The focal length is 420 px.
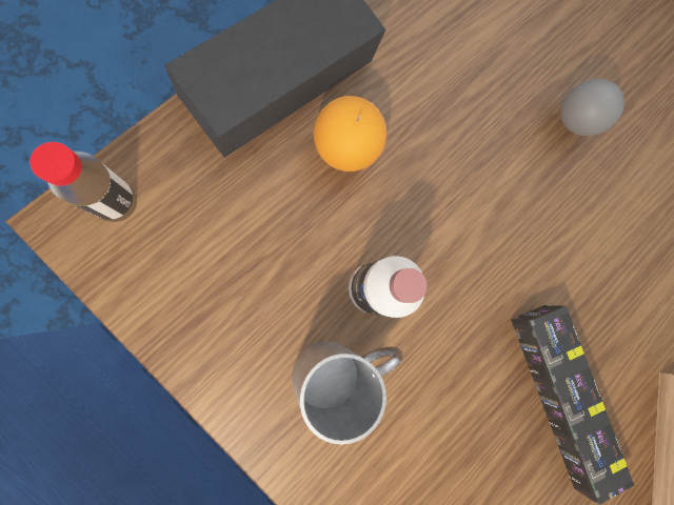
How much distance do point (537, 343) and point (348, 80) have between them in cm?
37.3

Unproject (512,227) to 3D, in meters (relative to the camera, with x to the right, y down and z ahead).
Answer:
(0.216, -0.031, 0.516)

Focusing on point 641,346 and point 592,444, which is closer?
point 592,444

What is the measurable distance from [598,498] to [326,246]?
0.405m

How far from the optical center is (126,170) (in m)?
0.446

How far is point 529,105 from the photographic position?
53.8 centimetres

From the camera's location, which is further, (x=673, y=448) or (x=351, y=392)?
(x=673, y=448)

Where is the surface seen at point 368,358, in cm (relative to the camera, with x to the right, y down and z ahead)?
(3.3, 11.1, 43.9)

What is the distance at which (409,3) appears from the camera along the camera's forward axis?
0.524 m

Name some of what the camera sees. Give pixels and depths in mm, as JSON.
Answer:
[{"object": "bottle", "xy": [83, 181], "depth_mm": 334}, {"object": "box", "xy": [572, 403], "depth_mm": 463}, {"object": "mug", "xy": [341, 389], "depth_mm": 456}]

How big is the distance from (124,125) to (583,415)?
1223mm

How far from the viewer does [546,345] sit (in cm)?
46.5

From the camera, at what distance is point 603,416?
0.468 meters

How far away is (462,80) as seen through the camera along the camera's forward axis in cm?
52.6

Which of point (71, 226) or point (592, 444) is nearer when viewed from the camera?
point (71, 226)

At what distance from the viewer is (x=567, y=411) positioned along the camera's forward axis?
1.511 feet

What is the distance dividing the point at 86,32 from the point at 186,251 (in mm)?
1083

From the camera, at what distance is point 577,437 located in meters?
0.460
